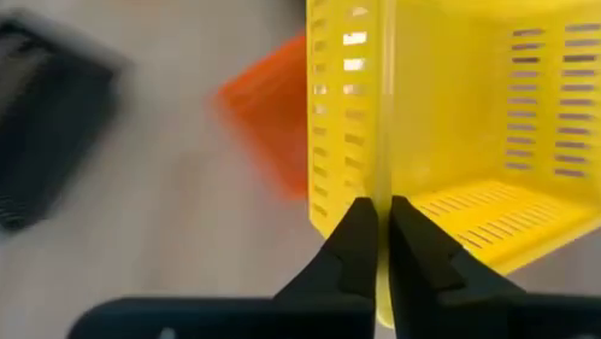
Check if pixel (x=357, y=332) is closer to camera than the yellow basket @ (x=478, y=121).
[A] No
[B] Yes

[B]

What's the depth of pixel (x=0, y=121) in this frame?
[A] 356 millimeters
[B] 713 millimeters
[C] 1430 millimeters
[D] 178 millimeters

[A]

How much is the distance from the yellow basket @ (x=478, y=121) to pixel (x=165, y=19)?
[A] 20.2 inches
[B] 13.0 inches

[B]

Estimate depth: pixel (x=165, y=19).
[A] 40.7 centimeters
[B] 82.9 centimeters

[A]

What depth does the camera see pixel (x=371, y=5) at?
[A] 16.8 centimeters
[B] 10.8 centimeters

[B]

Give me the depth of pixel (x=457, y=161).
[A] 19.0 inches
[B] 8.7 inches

[B]

